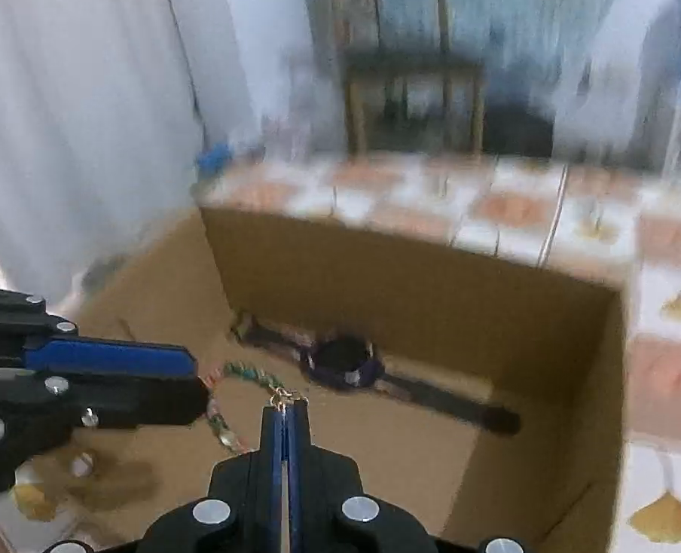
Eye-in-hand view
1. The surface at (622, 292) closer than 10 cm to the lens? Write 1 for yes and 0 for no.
0
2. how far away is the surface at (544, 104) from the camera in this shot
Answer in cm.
That's 156.1 cm.
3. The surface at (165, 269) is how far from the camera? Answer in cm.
31.5 cm.
